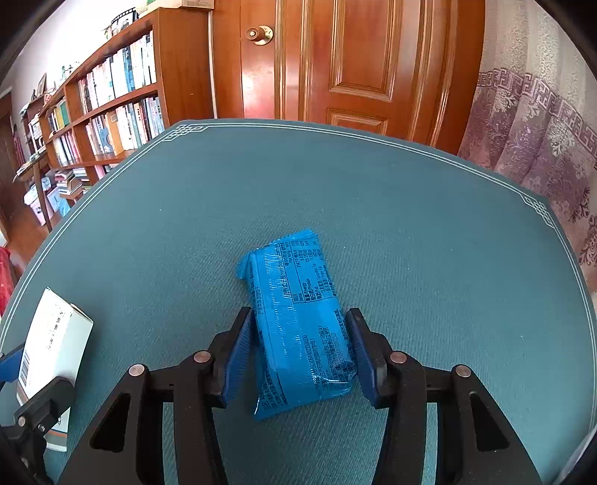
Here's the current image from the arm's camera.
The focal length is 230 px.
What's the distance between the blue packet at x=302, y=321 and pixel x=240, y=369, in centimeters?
3.8
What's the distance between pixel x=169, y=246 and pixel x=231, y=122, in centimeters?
29.0
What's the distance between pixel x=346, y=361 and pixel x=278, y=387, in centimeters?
3.2
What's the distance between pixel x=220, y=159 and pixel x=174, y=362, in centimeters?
22.8
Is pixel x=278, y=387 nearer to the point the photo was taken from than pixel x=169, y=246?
Yes.
